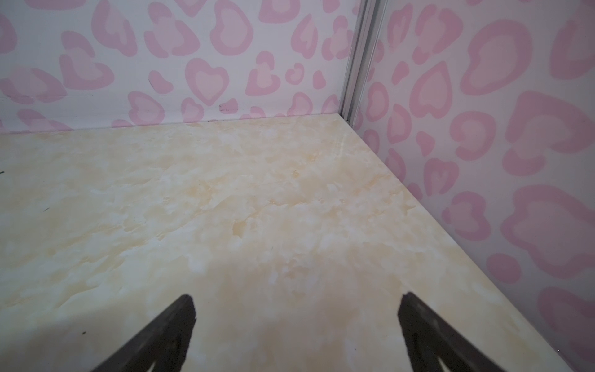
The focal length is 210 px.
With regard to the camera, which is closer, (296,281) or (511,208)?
(296,281)

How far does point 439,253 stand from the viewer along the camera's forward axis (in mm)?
233

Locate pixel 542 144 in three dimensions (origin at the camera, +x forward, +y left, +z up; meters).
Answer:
(0.213, -0.253, 0.040)

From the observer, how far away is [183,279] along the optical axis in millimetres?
191

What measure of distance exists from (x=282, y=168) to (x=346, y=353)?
221 mm

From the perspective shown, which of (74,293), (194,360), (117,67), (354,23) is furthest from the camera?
(354,23)

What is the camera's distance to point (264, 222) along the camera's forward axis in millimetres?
243

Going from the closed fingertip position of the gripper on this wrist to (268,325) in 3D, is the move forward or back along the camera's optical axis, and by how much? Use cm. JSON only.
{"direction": "forward", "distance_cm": 7.6}

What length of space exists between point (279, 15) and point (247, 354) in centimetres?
43.9

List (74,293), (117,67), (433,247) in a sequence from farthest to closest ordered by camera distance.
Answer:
(117,67) > (433,247) > (74,293)

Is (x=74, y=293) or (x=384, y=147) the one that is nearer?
(x=74, y=293)

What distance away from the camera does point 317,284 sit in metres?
0.198

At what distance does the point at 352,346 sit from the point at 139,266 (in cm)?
20.0

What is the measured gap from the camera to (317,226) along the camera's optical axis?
0.245m

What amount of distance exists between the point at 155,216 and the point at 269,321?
16.8 cm

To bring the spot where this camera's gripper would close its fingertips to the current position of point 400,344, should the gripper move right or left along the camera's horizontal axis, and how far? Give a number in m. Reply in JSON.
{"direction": "right", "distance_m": 0.086}

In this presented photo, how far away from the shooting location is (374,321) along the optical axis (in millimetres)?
180

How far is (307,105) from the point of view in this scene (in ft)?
1.549

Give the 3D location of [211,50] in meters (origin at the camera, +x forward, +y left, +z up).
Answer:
(0.358, 0.145, 0.219)

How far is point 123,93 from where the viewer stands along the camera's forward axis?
14.17 inches

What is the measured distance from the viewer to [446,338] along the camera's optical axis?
67 mm

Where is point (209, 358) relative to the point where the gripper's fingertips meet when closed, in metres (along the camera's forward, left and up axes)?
(0.057, 0.062, -0.067)

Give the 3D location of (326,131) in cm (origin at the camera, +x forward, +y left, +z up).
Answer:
(40.5, -6.0, 10.0)

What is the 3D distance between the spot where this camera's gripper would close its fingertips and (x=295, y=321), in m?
0.097

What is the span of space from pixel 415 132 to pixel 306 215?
0.239 metres

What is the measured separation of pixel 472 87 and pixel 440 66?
5.6cm

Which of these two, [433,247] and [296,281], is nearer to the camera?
[296,281]
